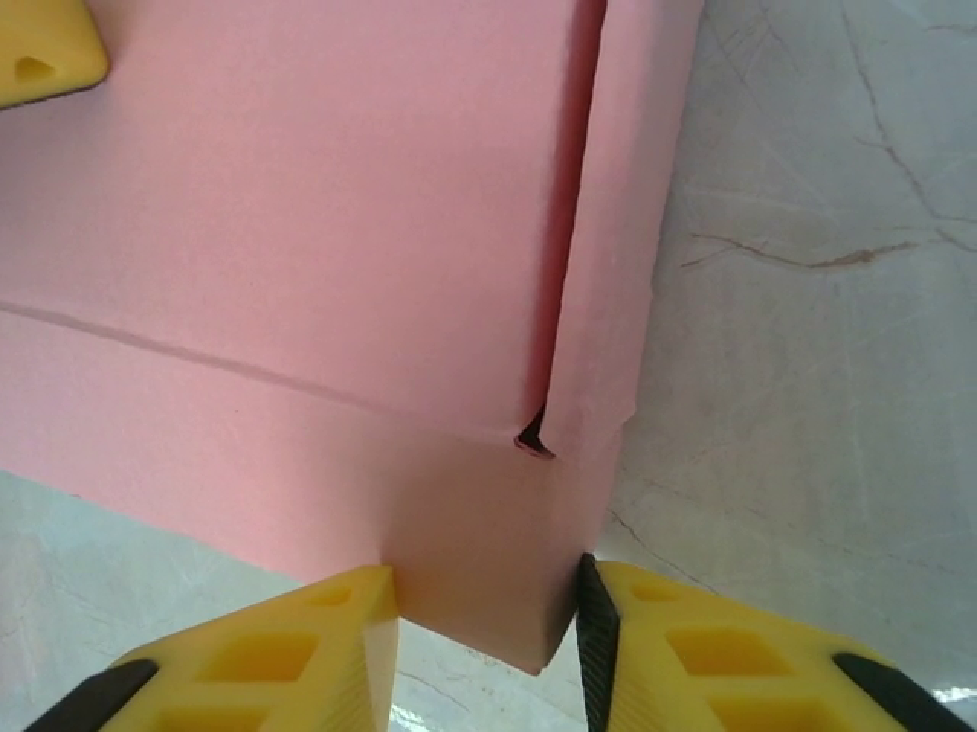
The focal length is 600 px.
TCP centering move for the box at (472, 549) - 0.3 centimetres left / 1.2 centimetres up.
